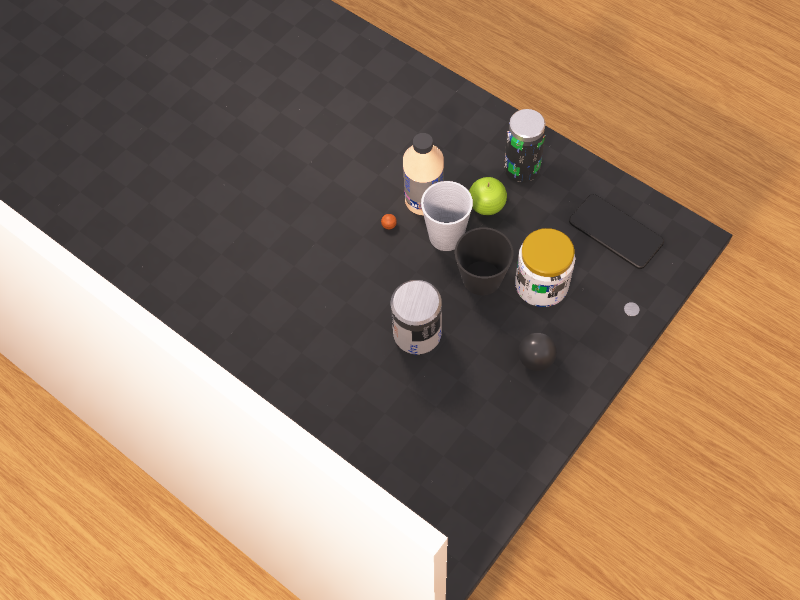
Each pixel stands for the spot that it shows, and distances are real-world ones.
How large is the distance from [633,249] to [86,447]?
1.33m

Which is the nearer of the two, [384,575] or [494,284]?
[384,575]

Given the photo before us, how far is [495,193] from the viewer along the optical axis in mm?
1648

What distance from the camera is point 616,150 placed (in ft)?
8.65

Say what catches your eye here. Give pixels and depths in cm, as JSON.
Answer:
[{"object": "jar", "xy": [524, 145], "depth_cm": 162.1}, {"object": "cup", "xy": [446, 209], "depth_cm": 165.8}]

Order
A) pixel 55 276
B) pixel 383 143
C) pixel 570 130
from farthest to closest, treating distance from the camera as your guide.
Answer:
pixel 570 130 → pixel 383 143 → pixel 55 276

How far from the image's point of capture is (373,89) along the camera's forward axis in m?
1.82

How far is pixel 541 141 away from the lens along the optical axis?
5.339ft

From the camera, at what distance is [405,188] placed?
5.453ft

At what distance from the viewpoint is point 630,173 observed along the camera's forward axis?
8.539 ft

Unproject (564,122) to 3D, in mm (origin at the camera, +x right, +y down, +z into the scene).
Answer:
(424, -458, 2681)

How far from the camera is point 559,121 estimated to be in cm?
268.3

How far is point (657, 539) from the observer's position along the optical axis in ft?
7.17

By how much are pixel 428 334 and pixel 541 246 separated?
8.35 inches

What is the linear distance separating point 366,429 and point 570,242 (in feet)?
1.34

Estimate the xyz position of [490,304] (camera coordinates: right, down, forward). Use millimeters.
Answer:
(141, 7, 1619)

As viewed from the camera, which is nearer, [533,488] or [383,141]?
[533,488]

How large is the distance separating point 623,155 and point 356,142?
1.08m
